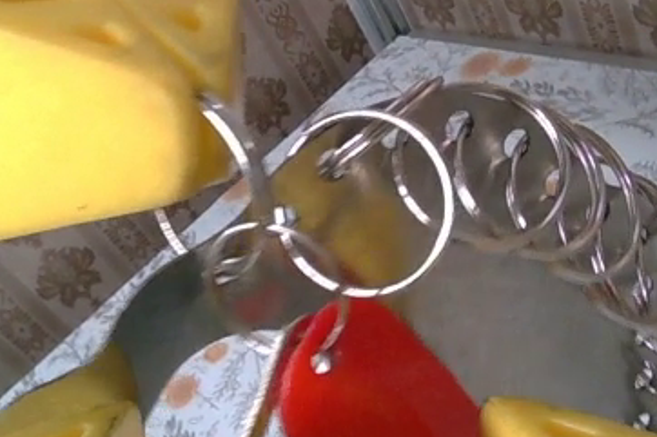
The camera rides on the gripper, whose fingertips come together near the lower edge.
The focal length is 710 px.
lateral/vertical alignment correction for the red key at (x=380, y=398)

10 mm to the right and 1 mm up

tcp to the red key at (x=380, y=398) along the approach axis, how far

5 mm

